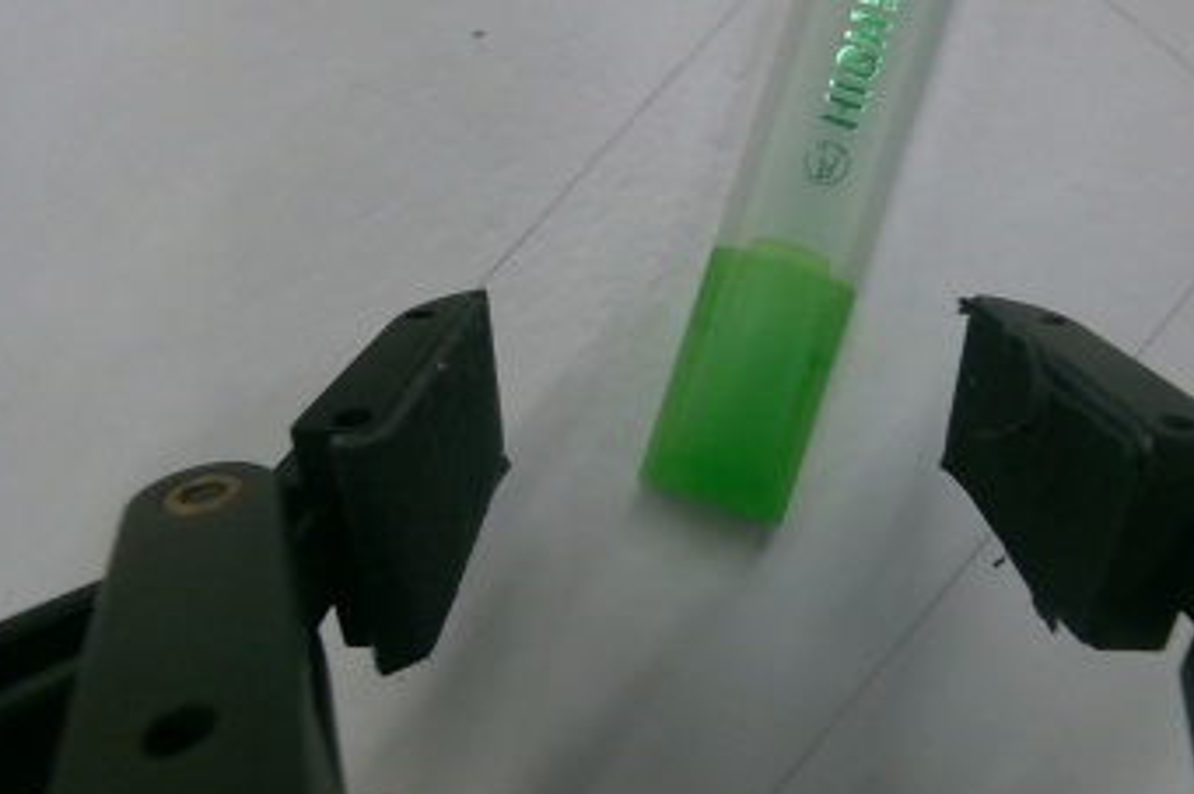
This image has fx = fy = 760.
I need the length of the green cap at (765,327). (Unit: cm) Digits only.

4.1

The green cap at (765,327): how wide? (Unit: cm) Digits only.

2.4

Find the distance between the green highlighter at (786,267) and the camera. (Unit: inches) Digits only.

4.6

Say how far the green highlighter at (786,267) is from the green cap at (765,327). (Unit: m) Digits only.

0.010

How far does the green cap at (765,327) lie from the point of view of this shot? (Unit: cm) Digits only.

11.7

